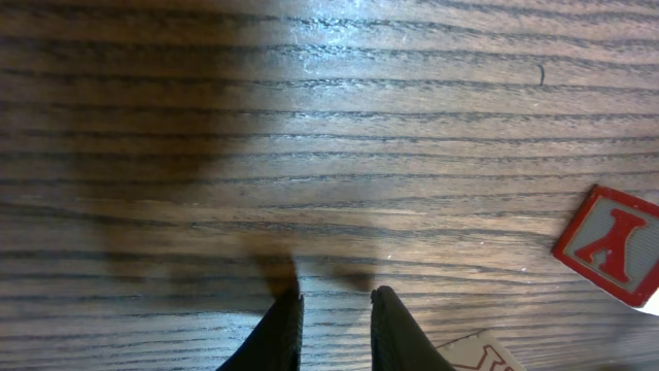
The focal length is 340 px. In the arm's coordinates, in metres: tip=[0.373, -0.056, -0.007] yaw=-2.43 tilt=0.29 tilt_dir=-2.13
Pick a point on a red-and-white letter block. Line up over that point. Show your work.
Red-and-white letter block: at (608, 247)
Where the gripper would land: (324, 295)
Error right in the picture ≈ 0.089 m
Error up in the picture ≈ 0.010 m
Picture right, in the arm's axes = (cos(yaw), sin(yaw)) = (cos(-2.43), sin(-2.43)) = (-0.757, -0.653)
Picture up, in the arm's axes = (-sin(yaw), cos(yaw)) = (0.653, -0.757)
Move = error right × picture right + error up × picture up = 0.089 × (-0.757, -0.653) + 0.010 × (0.653, -0.757) = (-0.061, -0.066) m
Goal = tip + move = (0.373, -0.056) + (-0.061, -0.066) = (0.312, -0.122) m
Length of the move = √((-0.061)² + (-0.066)²) = 0.090 m
Lined up before the move (within 0.02 m)? 0.090 ≥ 0.02, so no
